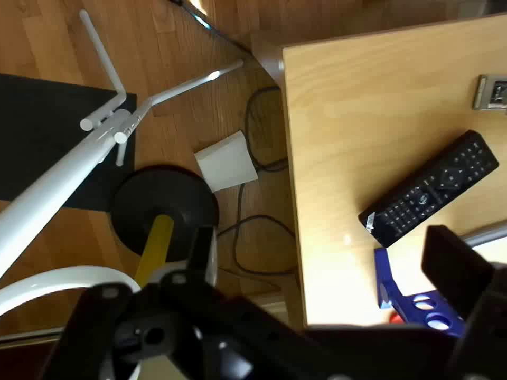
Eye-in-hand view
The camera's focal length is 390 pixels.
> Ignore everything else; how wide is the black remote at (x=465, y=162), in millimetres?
Approx. 56 millimetres
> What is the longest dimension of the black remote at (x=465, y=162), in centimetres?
Approx. 16.4 centimetres
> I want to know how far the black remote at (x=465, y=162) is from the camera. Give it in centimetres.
Approx. 44.8 centimetres
